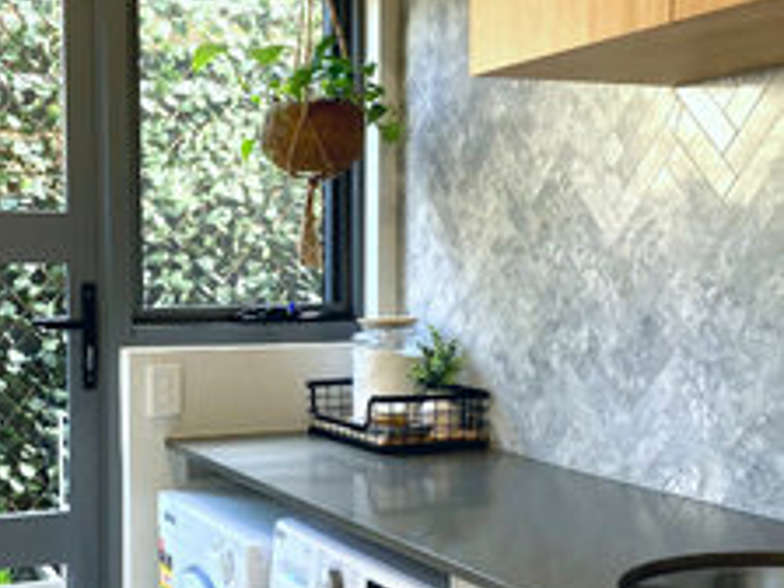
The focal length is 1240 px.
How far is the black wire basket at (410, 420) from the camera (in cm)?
259.0
